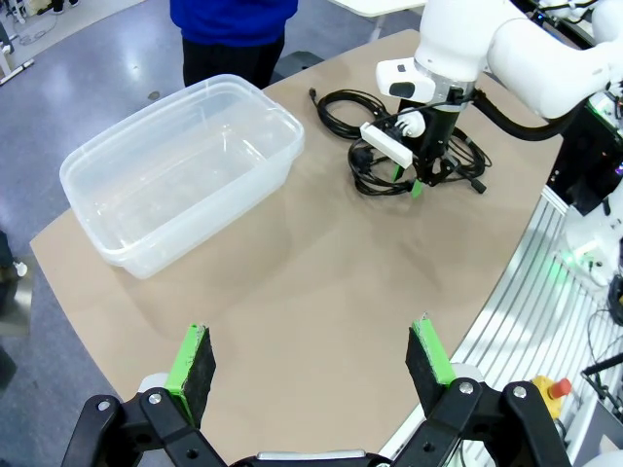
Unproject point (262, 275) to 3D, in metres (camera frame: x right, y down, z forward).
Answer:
(-0.068, 0.052, 0.498)

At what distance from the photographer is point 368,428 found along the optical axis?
41.3cm

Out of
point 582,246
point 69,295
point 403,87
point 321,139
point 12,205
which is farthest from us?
point 12,205

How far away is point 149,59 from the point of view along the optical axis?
2108 millimetres

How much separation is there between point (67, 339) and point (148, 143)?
1.147 meters

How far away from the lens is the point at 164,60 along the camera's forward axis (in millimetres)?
2115

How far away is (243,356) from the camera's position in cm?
43.8

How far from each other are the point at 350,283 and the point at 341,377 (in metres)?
0.138

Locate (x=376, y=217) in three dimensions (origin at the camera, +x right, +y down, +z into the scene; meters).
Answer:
(0.110, -0.037, 0.579)

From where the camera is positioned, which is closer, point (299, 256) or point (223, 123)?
point (299, 256)

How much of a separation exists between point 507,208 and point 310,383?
0.522 metres

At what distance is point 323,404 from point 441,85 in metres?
0.428

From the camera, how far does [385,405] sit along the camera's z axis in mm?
432

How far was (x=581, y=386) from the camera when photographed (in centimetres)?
62.0

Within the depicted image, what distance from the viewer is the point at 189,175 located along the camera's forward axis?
55.2cm

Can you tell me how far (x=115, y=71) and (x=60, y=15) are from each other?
1.603 metres

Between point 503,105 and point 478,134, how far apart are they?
0.219 m

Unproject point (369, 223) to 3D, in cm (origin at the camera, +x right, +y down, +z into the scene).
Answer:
(9.8, -2.7, 57.1)

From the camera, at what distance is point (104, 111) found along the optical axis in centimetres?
180.7

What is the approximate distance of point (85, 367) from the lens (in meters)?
1.143

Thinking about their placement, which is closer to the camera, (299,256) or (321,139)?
(299,256)

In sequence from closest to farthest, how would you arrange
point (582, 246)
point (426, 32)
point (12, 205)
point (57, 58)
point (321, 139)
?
point (426, 32), point (321, 139), point (582, 246), point (12, 205), point (57, 58)

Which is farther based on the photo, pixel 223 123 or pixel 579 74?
pixel 223 123
